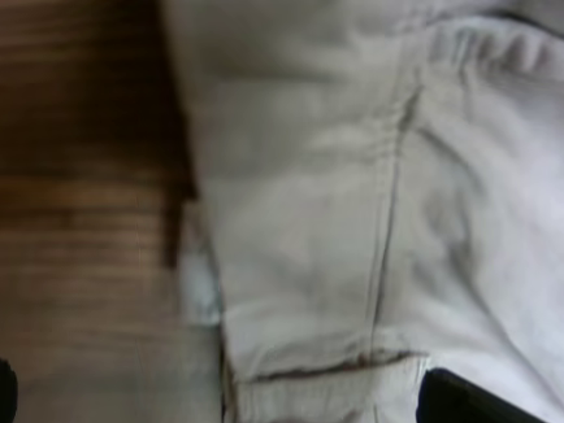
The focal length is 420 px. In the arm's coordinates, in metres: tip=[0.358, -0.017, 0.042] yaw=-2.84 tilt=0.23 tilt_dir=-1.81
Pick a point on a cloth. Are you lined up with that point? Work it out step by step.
Cloth: at (413, 123)
Going straight down, the gripper lands at: (199, 295)
Gap right in the picture ≈ 0.070 m
Gap up in the picture ≈ 0.058 m
Picture right, in the arm's axes = (cos(yaw), sin(yaw)) = (cos(-2.84), sin(-2.84)) = (-0.955, -0.297)
Picture up, in the arm's axes = (-sin(yaw), cos(yaw)) = (0.297, -0.955)
Move = gap right × picture right + gap up × picture up = 0.070 × (-0.955, -0.297) + 0.058 × (0.297, -0.955) = (-0.050, -0.076) m
New position = tip + move = (0.358, -0.017) + (-0.050, -0.076) = (0.308, -0.093) m
Distance to move = √((-0.050)² + (-0.076)²) = 0.091 m
Lined up (within 0.02 m)? 0.091 ≥ 0.02, so no
